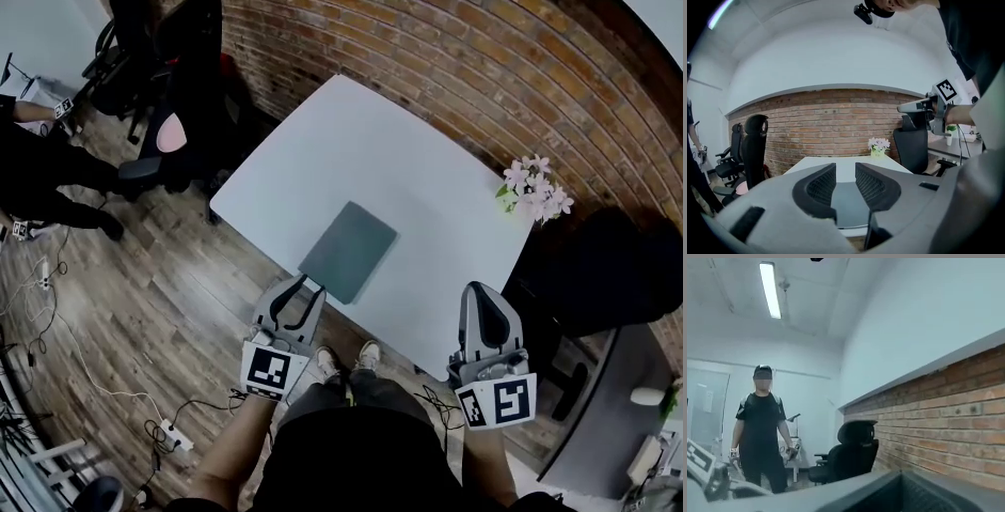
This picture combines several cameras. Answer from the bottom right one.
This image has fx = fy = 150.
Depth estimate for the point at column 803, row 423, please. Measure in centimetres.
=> 331.4 centimetres.
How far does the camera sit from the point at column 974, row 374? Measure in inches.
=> 19.0 inches.
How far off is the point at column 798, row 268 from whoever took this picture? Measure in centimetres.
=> 210.9 centimetres.
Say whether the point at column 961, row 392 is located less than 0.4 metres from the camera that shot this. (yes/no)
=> No.
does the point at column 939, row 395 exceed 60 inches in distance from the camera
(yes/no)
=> No.
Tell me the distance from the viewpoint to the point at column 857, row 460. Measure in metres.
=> 0.943 metres.
